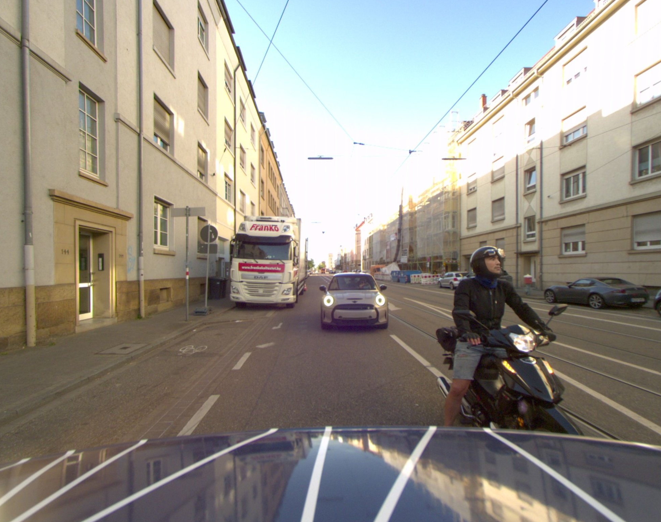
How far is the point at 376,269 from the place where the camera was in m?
51.2

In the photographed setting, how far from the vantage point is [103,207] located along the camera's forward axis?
775 centimetres

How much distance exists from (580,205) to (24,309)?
23.0m

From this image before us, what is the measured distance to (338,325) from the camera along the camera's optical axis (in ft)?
24.3

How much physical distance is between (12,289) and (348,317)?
248 inches

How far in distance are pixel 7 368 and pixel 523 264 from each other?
1004 inches

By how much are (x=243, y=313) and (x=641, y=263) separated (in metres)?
17.6

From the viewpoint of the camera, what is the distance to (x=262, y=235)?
11.7m

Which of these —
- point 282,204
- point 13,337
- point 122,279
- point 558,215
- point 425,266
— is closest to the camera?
point 13,337

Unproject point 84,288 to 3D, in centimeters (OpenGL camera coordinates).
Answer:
(-654, -73, -813)

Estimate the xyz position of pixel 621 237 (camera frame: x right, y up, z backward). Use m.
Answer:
(14.01, 1.12, -14.94)

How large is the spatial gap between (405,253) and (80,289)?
4034cm

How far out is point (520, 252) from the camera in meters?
22.3

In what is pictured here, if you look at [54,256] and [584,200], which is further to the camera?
[584,200]

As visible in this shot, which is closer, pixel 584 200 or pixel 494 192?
pixel 584 200

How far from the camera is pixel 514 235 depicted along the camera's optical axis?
75.5 ft

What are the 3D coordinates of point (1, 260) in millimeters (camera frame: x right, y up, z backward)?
(-5510, 2, -5140)

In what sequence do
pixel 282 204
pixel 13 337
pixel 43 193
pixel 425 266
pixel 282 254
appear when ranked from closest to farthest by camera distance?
pixel 13 337 < pixel 43 193 < pixel 282 254 < pixel 425 266 < pixel 282 204

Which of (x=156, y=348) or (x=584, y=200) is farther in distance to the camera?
(x=584, y=200)

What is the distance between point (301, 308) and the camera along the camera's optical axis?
1320 centimetres

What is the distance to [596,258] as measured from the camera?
16.3m

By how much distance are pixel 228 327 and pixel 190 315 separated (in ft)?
8.74

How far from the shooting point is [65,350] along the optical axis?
5932 millimetres
